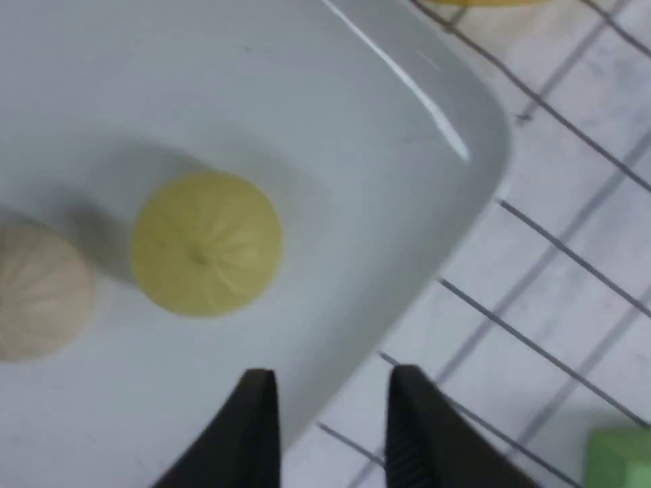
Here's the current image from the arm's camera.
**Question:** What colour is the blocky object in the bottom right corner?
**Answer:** Bright green

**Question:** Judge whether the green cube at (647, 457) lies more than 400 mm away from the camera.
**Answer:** No

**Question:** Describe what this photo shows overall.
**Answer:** A pale, smooth tray with rounded corners holds two round, bun-like objects, one yellowish and one beige. It rests on a light surface crossed by dark lines, with part of a green block at the lower right and a bit of something yellow at the top. Two dark gripper fingers reach in from the bottom edge.

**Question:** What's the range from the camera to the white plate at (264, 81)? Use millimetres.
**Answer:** 237

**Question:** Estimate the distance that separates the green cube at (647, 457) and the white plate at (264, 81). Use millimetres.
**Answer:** 211

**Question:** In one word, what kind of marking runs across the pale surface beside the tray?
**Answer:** Lines

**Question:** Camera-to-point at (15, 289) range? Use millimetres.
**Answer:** 205

